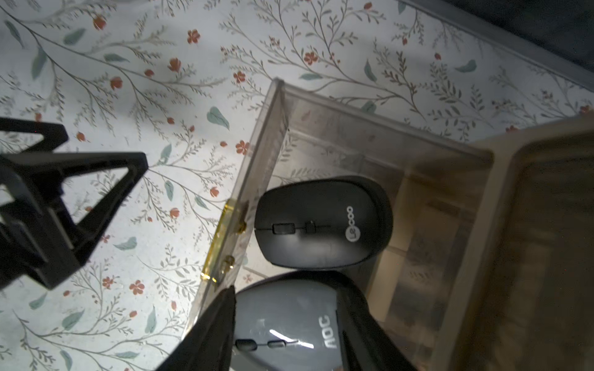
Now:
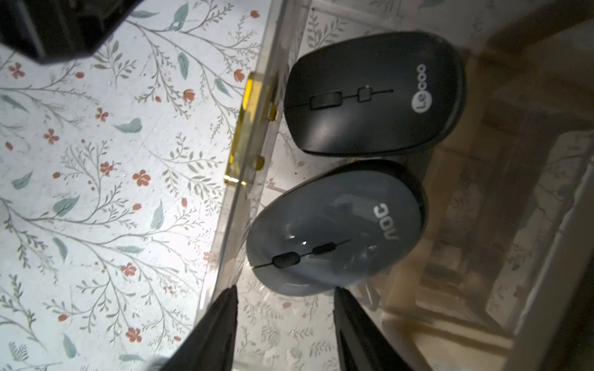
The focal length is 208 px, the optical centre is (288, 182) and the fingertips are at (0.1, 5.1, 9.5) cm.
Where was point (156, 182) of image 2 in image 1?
[149, 289]
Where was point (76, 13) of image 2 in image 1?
[73, 248]
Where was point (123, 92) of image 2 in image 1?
[122, 217]
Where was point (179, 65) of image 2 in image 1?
[166, 190]
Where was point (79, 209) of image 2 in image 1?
[84, 321]
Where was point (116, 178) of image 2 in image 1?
[116, 290]
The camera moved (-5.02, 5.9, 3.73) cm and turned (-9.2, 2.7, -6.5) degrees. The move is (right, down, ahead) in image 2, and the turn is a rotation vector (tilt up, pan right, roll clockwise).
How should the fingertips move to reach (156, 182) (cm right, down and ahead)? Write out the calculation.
In image 1: (149, 289)
Lens distortion: small, but non-square pixels can throw off triangulation
Depth by eye ≈ 21.5 cm
Right of the camera = (x - centre x) × depth / focal length = (156 - 288) × 21.5 / 208 = -13.6 cm
Down from the camera = (y - centre y) × depth / focal length = (182 - 182) × 21.5 / 208 = 0.0 cm
From the fingertips = (right, down, depth) - fingertips = (-13.6, 0.0, 21.5) - (0.1, 5.1, 9.5) = (-13.7, -5.1, 12.0) cm
Between the fingers? no
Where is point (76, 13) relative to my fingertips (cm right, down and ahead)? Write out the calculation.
In image 1: (73, 248)
Lens distortion: small, but non-square pixels can throw off triangulation
Depth by eye ≈ 7.5 cm
Right of the camera ≈ -7.7 cm
Down from the camera ≈ -5.7 cm
From the fingertips = (right, down, depth) - fingertips = (-7.7, -5.7, 7.5) - (0.1, 5.1, 9.5) = (-7.8, -10.8, -2.0) cm
Between the fingers? no
